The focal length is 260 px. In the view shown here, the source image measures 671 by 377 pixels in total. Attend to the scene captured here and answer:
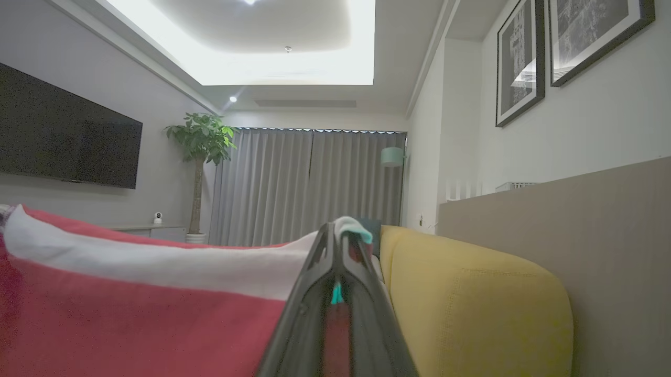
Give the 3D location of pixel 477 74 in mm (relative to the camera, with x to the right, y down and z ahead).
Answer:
(1089, -1038, 1943)

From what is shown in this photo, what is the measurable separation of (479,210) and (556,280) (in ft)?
2.084

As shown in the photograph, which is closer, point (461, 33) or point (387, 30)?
point (461, 33)

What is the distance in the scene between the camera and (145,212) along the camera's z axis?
116.87 inches

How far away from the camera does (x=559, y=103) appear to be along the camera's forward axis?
1.067 metres

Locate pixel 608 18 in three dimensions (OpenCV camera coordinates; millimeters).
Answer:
(902, -631, 778)

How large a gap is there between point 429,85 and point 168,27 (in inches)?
104.70

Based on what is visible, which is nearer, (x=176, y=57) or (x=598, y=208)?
(x=598, y=208)

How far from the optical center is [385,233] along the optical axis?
276.8 cm

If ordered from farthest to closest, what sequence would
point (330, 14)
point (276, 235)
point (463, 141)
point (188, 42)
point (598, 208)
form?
1. point (276, 235)
2. point (188, 42)
3. point (330, 14)
4. point (463, 141)
5. point (598, 208)

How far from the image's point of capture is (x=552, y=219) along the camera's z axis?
0.688 metres

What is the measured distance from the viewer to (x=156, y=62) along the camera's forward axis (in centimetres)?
296.2

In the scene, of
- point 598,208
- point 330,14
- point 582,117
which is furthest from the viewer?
point 330,14

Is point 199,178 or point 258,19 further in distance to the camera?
point 199,178

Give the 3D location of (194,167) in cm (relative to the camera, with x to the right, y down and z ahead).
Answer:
(-202.9, -60.0, 369.9)

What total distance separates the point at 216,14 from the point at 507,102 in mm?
2517

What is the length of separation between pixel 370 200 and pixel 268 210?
164.5 cm

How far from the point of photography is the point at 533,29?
121.3 cm

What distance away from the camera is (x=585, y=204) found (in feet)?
1.883

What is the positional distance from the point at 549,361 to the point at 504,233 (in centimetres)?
49.3

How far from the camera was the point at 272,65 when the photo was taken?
3.027 m

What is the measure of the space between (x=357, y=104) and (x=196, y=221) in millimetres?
2886

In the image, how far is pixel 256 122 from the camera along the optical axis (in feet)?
14.188
